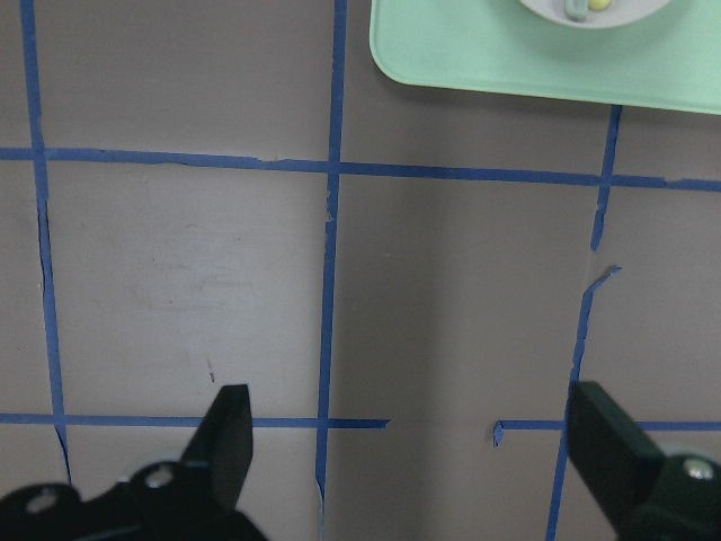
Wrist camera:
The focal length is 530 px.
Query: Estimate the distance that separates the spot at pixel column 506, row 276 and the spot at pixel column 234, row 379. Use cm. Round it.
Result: 26
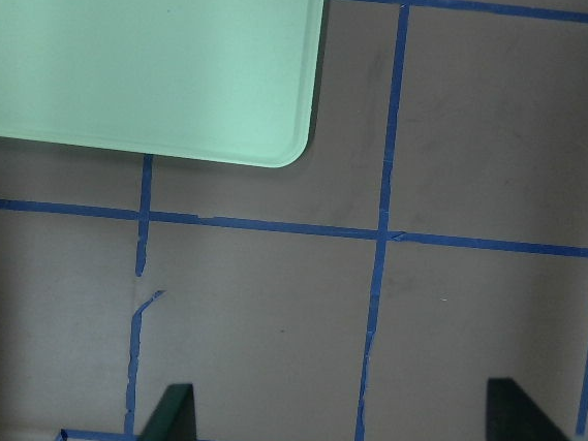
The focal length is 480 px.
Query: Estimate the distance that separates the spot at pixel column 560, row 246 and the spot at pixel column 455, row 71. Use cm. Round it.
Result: 21
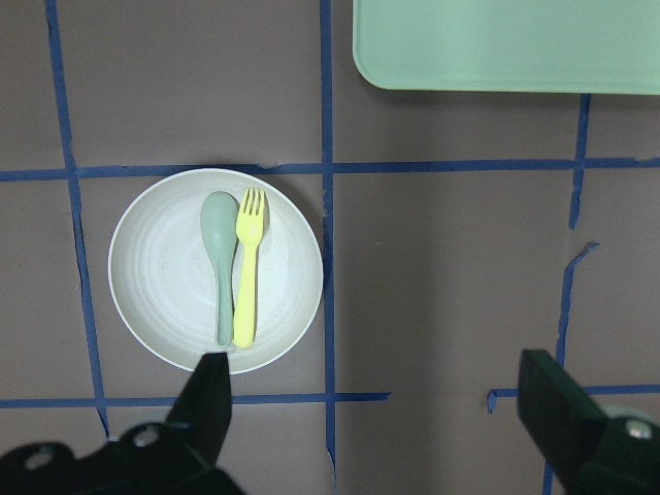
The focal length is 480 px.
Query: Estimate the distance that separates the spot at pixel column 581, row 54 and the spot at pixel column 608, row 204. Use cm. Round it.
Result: 14
